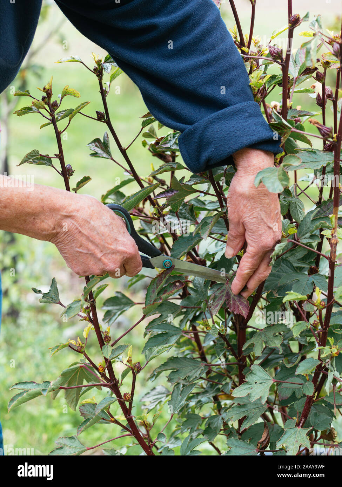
From the lens, the rolled up cuff is about 78.0 centimeters away.
Taking its longest dimension, the scissor blade @ x=189, y=268 measures about 10.0 centimeters.
The direct distance between the green leaf @ x=181, y=368 and the scissor blade @ x=189, y=268 works out to 12.8 centimeters.
